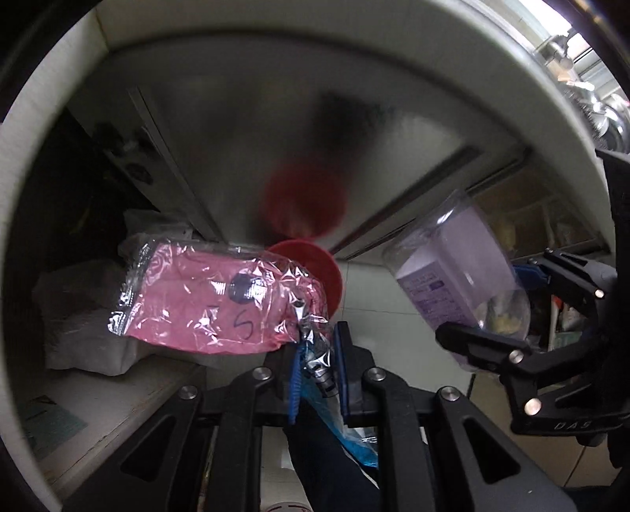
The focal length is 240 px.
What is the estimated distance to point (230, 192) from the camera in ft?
1.061

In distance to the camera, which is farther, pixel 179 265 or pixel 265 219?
pixel 265 219

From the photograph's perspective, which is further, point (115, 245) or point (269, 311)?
point (115, 245)

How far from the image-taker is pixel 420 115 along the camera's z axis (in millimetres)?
146

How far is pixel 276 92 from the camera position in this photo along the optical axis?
14.0cm

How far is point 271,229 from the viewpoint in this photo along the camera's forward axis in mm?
501

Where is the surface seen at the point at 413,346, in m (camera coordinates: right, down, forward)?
(0.373, 0.321, 0.844)

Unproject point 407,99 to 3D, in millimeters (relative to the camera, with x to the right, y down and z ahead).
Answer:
(64, -114, 132)

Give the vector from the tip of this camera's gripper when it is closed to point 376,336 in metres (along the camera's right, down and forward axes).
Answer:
(0.215, 0.228, 0.692)

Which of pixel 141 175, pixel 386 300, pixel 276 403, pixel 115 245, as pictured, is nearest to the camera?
pixel 276 403

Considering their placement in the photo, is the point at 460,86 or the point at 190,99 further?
the point at 190,99

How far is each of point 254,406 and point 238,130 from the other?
8.31 inches

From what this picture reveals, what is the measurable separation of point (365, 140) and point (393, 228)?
260 millimetres

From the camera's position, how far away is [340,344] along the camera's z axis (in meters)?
0.100

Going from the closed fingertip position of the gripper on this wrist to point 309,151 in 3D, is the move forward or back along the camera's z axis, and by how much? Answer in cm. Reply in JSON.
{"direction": "forward", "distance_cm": 8.9}

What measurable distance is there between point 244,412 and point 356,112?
193 mm

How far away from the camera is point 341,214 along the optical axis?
39.1 centimetres

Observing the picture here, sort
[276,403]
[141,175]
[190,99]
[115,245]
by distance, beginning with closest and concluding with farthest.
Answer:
[276,403], [190,99], [141,175], [115,245]

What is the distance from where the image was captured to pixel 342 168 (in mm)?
249

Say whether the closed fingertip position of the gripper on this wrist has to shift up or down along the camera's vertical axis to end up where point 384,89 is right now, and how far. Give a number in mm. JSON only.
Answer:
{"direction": "up", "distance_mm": 152}

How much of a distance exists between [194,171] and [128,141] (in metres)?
0.097

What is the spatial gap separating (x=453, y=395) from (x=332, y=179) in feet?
0.855

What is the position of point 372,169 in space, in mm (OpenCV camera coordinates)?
(61, -102, 245)

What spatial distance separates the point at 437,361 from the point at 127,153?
3.661ft

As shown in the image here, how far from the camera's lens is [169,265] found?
0.405 ft

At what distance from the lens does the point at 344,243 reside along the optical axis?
0.569 meters

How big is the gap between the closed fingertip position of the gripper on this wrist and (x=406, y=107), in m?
0.162
